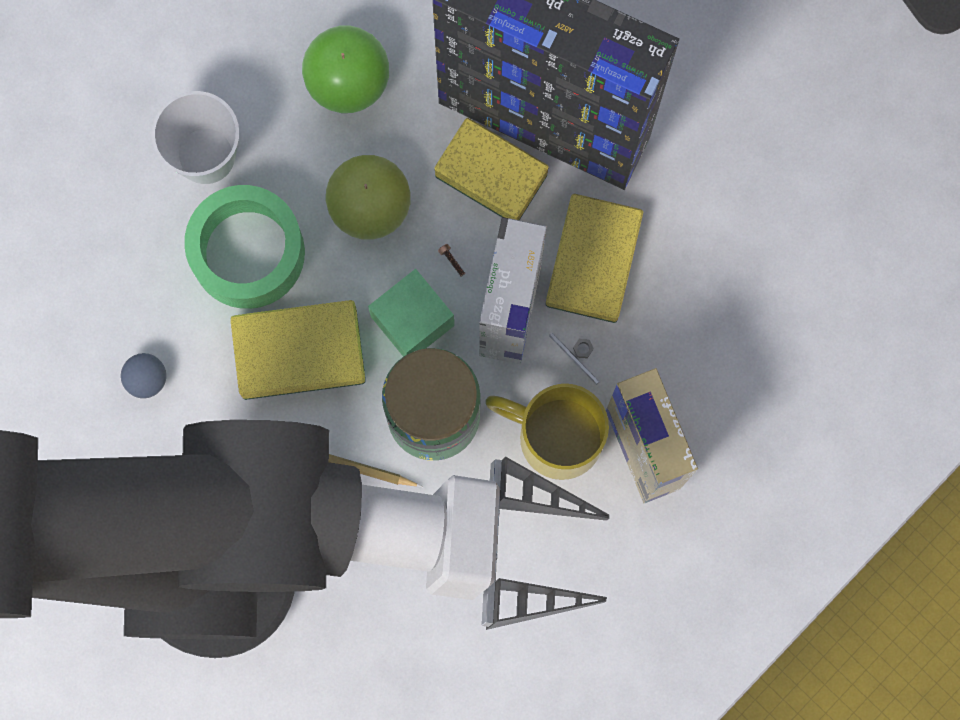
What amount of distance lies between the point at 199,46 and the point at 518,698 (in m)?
0.66

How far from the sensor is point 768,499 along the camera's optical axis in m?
1.95

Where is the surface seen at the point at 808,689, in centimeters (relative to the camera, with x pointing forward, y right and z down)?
(264.8, 39.7, 39.9)

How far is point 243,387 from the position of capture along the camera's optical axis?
193.9cm

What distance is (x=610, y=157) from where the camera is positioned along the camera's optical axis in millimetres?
1916

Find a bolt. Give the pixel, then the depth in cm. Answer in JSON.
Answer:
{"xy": [451, 259], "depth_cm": 198.1}

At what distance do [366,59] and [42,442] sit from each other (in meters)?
0.45

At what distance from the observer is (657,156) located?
2.00m

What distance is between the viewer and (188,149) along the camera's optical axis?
2.00m

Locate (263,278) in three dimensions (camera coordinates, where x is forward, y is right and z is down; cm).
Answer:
(193.7, -19.2, -7.2)

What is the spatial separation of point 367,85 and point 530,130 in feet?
0.49

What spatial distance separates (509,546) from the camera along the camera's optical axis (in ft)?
6.39

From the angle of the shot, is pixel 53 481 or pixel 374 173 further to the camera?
pixel 374 173

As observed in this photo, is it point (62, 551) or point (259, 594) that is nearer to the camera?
point (62, 551)

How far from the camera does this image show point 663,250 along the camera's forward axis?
1991 mm

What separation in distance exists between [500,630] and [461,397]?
0.23 meters

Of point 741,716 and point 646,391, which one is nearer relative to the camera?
point 646,391

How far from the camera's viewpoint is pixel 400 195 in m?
1.94
